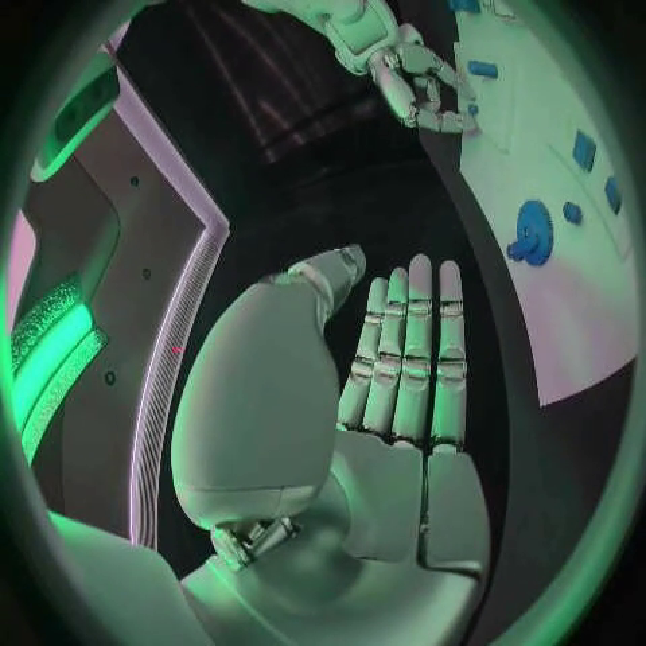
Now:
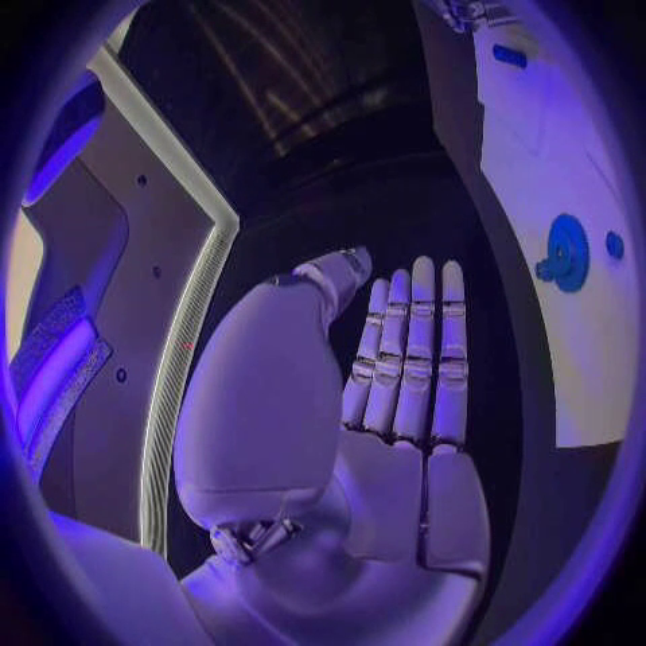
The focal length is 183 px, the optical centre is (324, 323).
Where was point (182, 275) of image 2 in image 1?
[172, 277]
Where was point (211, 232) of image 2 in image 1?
[202, 235]
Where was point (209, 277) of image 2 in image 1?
[198, 281]
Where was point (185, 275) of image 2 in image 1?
[174, 277]
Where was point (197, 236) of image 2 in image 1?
[187, 238]
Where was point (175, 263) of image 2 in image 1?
[165, 265]
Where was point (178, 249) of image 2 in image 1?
[168, 251]
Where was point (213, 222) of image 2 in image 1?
[203, 226]
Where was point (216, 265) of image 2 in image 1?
[205, 269]
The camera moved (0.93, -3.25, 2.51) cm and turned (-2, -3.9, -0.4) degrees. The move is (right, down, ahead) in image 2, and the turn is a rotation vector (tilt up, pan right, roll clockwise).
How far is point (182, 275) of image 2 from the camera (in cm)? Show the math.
Match in image 1: (172, 277)
Lens distortion: too large to triangulate
Depth by eye ≈ 119.1 cm
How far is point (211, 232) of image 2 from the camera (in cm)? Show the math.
Match in image 1: (202, 235)
Lens distortion: too large to triangulate
Depth by eye ≈ 140.7 cm
